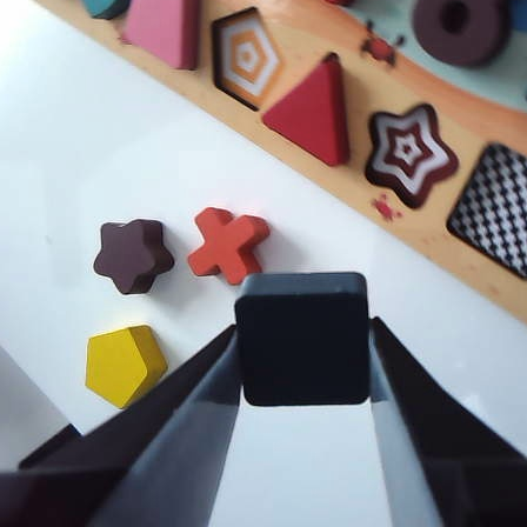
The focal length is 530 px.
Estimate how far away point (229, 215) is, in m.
0.225
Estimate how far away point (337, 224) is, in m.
0.211
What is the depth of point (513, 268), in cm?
17.7
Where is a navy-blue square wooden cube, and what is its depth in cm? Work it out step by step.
Location: (301, 321)
Opposite edges: (301, 274), (303, 404)
Span in the image = √((303 - 301)² + (404 - 274)²) = 130 px
Real span ≈ 2.8 cm
Distance from the camera = focal length × real span / span in the image = 530 × 2.8 / 130 = 11.4 cm
